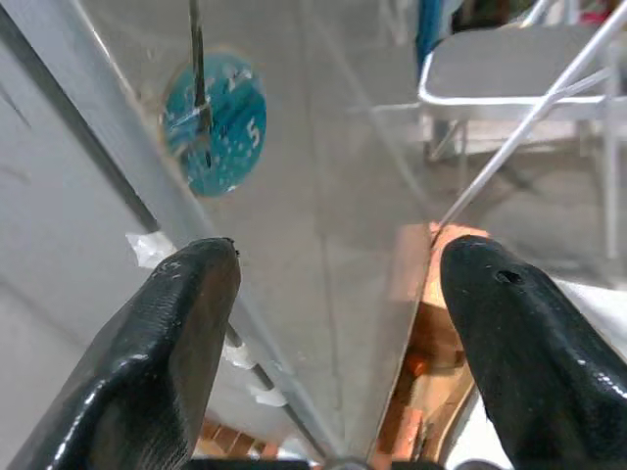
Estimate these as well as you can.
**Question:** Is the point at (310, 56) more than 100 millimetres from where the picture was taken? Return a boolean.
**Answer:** true

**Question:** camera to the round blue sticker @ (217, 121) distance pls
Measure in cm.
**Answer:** 19.1 centimetres

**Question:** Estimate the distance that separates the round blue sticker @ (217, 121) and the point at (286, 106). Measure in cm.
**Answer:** 6.6 centimetres

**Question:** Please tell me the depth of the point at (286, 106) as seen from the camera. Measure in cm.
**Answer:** 24.5 centimetres

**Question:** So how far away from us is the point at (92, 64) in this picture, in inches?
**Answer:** 5.6 inches

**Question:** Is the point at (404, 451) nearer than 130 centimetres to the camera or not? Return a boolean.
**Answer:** true

